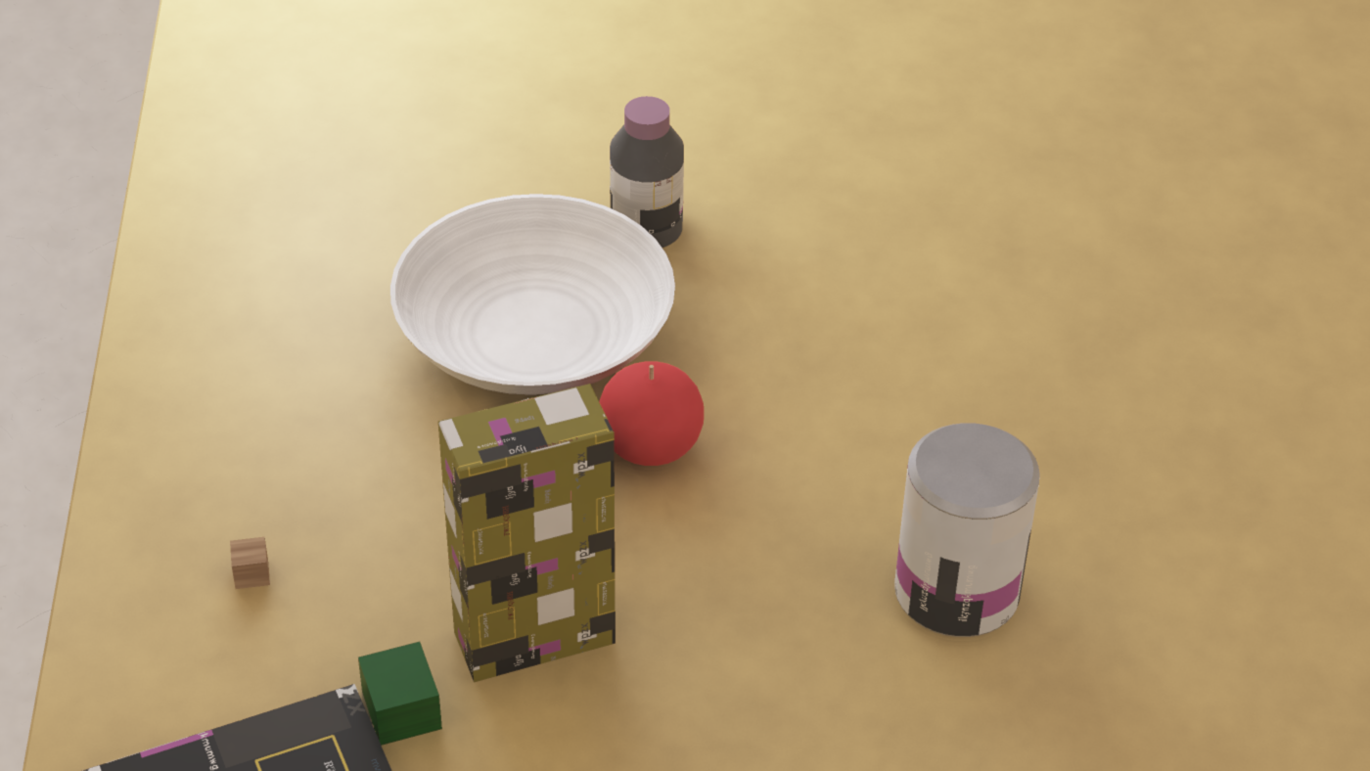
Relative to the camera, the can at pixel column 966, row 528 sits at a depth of 1.4 m.
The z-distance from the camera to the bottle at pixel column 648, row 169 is 1.7 m.
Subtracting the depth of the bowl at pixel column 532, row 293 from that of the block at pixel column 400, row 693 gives -0.3 m.
